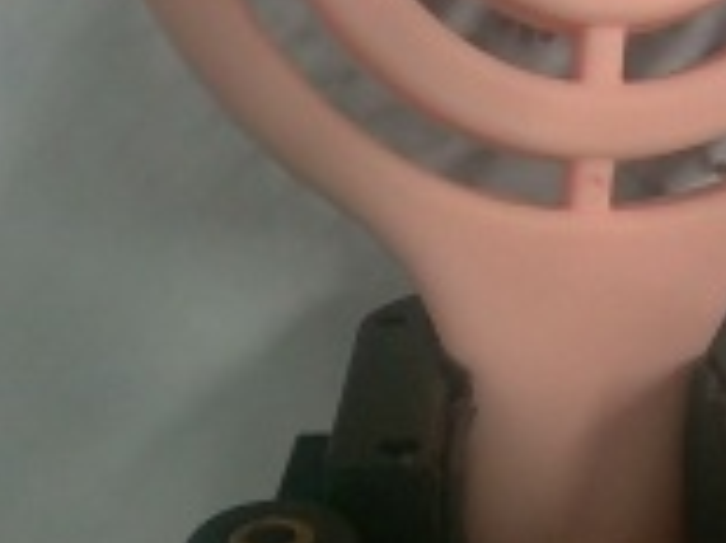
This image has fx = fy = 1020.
<question>Let me know whether the point at x=25, y=30 is farther from the camera than 8 centimetres.</question>
<answer>yes</answer>
<question>Is the point at x=330, y=409 located more distant from the camera compared to the point at x=583, y=376?</question>
<answer>yes</answer>
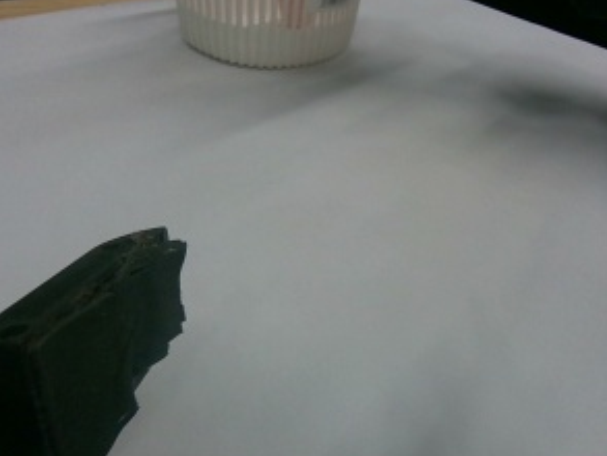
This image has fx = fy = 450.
<question>Let me know whether the point at x=429, y=173 is farther from the camera than 47 centimetres.</question>
<answer>no</answer>
<question>Is the point at x=187, y=297 located more distant from the camera compared to the point at x=146, y=129?</question>
<answer>no</answer>
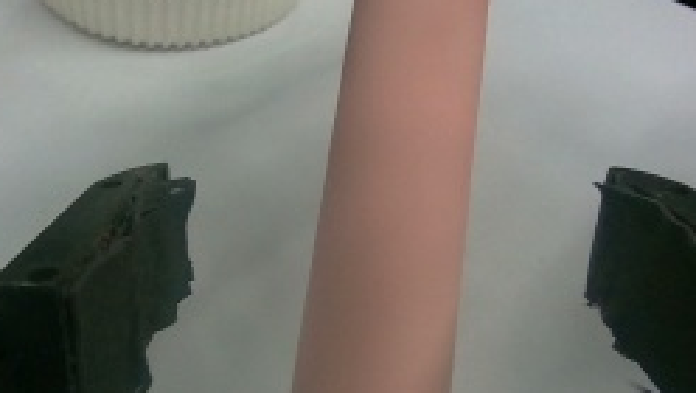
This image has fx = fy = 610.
<question>Let me know whether the point at x=543, y=329 is farther from the camera than 50 centimetres.</question>
<answer>no</answer>
<question>Is the point at x=270, y=282 located more distant from the camera compared to the point at x=326, y=51?</question>
<answer>no</answer>
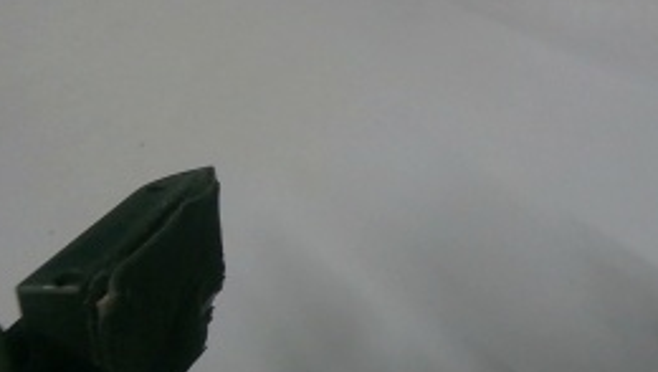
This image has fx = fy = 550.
<question>Let me know whether the point at x=201, y=183 is farther from the camera than 4.9 centimetres.</question>
<answer>yes</answer>
<question>Is the point at x=522, y=279 located more distant from the camera compared to the point at x=487, y=74?</question>
<answer>no</answer>
